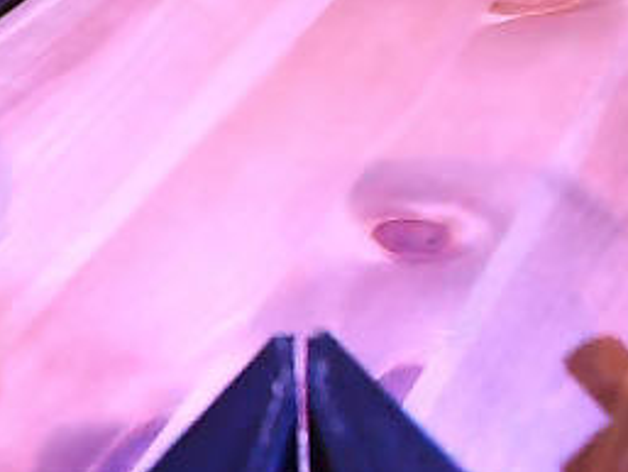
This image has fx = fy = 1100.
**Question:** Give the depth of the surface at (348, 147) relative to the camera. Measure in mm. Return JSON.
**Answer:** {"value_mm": 345}

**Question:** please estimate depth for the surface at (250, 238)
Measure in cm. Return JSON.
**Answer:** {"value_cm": 31.8}

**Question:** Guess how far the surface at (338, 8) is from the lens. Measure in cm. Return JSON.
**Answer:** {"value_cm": 38.3}

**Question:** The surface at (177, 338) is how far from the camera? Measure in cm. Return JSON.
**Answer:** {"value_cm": 29.4}

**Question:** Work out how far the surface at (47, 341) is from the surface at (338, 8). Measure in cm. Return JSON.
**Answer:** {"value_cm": 16.3}

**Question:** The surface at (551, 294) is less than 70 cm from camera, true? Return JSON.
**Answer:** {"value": true}

